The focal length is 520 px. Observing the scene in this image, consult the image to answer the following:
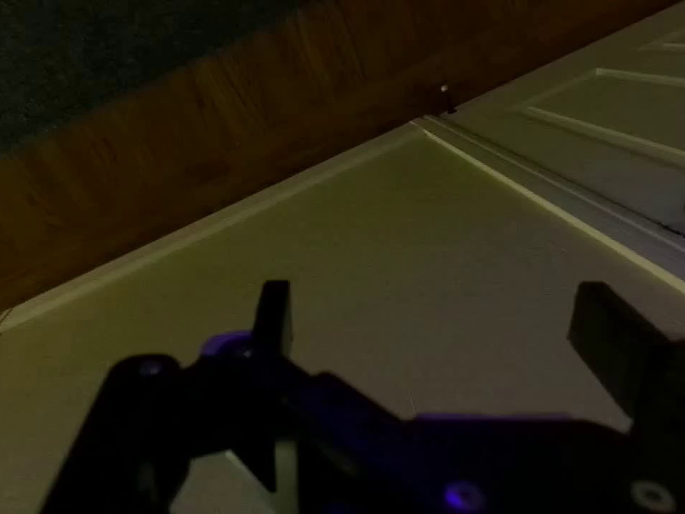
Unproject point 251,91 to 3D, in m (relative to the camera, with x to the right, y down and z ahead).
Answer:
(-0.230, -0.418, 1.322)

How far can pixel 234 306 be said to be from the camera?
0.963 metres

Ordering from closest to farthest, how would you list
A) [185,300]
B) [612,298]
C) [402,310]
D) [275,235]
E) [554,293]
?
1. [612,298]
2. [554,293]
3. [402,310]
4. [185,300]
5. [275,235]

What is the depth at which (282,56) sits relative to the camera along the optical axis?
130.3 cm

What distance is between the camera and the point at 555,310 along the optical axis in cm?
63.4

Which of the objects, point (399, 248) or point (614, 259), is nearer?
point (614, 259)

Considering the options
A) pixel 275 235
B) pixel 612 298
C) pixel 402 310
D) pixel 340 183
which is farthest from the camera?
pixel 340 183

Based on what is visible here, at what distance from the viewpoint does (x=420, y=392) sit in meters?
0.606

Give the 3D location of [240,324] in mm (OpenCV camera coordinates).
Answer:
(-175, 116, 898)

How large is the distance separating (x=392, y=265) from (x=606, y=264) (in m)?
0.322

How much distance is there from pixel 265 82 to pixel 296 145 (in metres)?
0.178

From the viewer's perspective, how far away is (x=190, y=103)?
130.5 centimetres

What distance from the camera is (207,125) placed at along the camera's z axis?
4.380ft

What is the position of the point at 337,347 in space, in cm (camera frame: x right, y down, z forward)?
(-0.7, 12.7, 73.7)

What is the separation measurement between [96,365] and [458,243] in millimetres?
700

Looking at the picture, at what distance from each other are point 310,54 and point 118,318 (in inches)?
30.67

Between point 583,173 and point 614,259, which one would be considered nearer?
point 614,259

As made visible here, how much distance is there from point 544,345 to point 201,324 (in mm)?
604

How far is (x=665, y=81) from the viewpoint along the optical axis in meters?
1.066

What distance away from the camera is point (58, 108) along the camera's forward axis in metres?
1.235

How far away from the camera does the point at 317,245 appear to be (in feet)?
3.435

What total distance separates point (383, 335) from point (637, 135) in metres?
0.592

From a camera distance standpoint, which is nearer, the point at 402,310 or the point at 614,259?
the point at 614,259
